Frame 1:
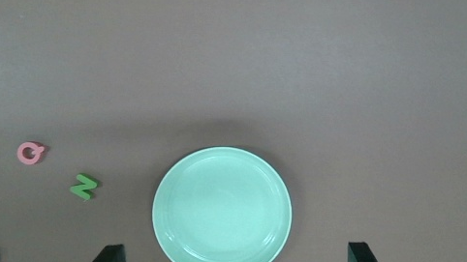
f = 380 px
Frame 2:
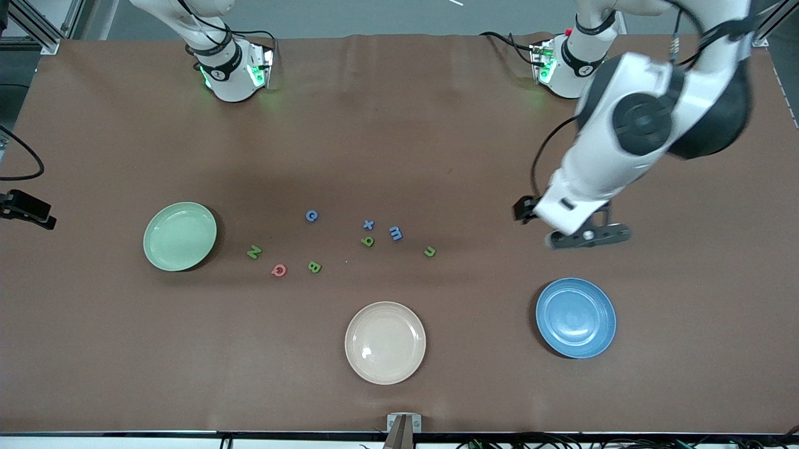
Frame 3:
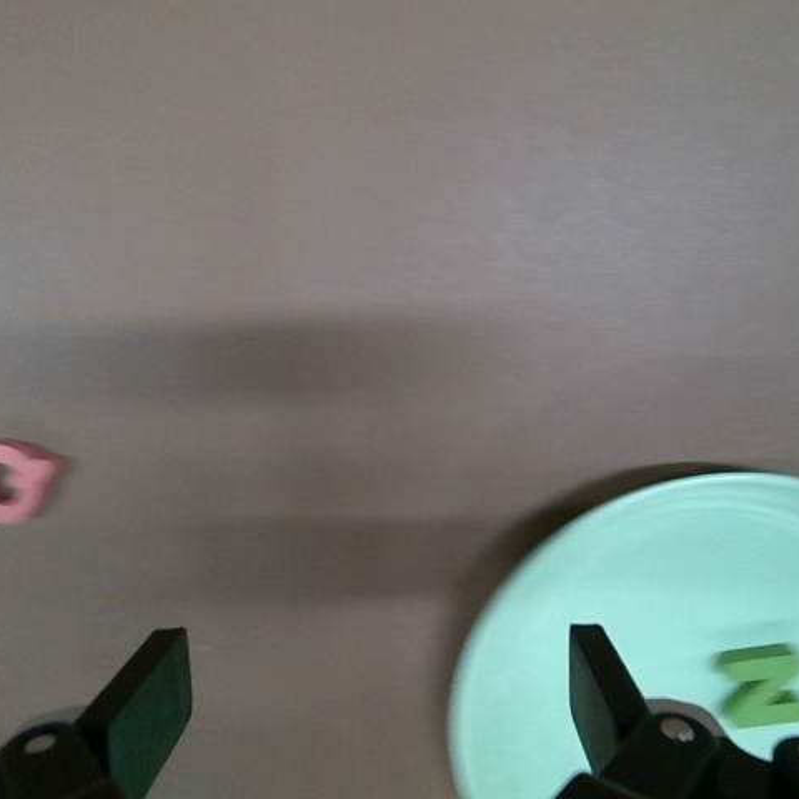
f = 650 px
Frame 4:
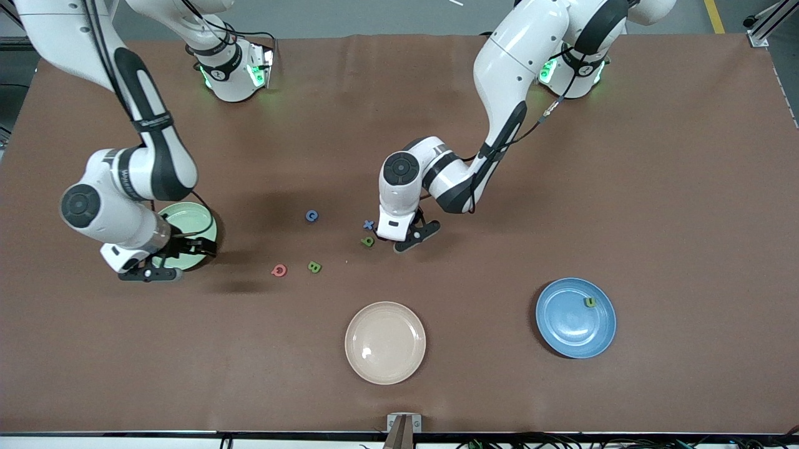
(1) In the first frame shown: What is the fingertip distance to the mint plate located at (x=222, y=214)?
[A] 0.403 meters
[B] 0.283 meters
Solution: [A] 0.403 meters
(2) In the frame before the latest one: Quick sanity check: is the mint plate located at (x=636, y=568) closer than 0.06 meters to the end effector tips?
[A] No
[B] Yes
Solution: [A] No
